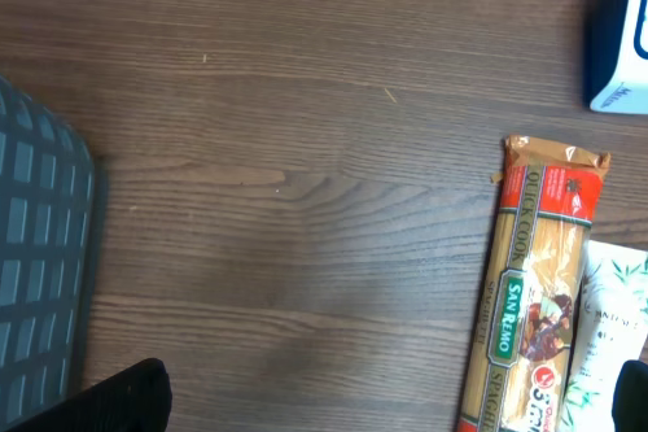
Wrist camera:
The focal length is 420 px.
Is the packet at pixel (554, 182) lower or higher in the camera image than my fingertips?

higher

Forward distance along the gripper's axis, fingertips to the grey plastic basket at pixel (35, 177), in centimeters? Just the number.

19

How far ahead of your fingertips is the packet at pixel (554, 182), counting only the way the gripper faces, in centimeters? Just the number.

27

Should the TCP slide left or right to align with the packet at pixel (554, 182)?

right

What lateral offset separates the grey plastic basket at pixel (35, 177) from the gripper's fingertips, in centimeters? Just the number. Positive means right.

-23

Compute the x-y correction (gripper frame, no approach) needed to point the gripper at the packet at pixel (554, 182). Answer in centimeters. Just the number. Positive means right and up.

[14, -5]

